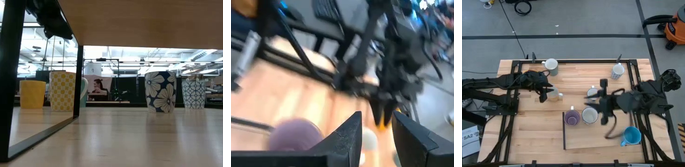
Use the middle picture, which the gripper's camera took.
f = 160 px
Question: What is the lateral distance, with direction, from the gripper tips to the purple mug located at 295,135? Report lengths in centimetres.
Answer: left by 12.1 cm

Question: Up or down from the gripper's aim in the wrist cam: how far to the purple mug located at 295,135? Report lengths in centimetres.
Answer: down by 10.7 cm

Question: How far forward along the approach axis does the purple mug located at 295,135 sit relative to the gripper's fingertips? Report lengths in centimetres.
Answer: approx. 12.3 cm

